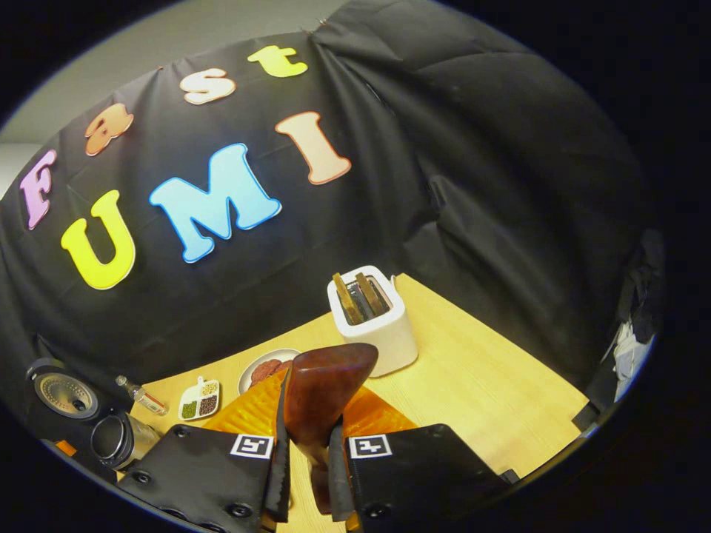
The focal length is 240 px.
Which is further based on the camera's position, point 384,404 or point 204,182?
point 204,182

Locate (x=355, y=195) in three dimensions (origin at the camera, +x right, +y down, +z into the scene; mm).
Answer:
(6, -279, 802)

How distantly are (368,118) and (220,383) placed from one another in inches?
44.71

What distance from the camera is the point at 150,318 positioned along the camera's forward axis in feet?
1.879

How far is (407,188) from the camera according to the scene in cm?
81.9

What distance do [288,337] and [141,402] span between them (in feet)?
1.812

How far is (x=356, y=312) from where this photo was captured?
38.2cm

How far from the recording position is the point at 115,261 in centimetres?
47.2

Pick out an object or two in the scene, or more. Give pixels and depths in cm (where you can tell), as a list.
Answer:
- rice cooker [86,414]
- spoon [323,392]: 7.1 cm
- chopstick holder [371,318]: 37.9 cm

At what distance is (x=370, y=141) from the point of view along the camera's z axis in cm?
76.2

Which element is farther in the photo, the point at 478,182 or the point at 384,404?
the point at 478,182

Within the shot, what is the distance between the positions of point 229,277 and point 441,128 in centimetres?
91.4

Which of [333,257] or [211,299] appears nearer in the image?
[211,299]

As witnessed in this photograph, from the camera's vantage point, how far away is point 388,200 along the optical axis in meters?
0.834

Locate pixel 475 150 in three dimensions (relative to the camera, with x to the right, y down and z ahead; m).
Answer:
(0.411, -0.415, 0.611)

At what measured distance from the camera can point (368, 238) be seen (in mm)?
852

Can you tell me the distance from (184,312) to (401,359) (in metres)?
0.684

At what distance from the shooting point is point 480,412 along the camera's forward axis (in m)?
0.271
